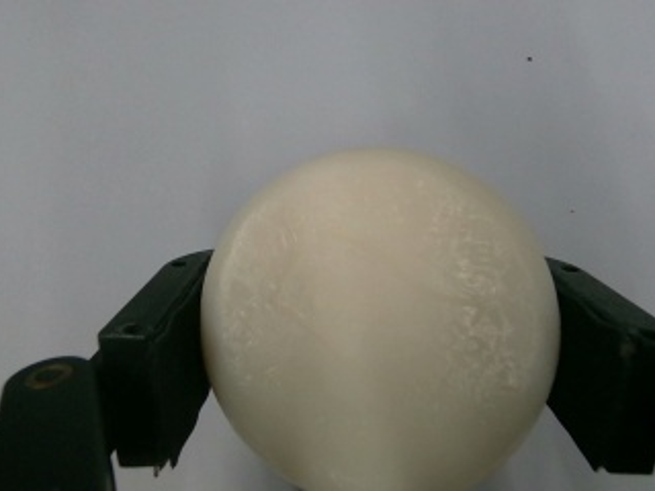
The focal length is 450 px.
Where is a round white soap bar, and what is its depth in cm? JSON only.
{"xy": [381, 309], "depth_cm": 6.2}
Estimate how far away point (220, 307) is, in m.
0.069
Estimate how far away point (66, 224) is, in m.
0.123
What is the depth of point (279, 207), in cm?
7.1
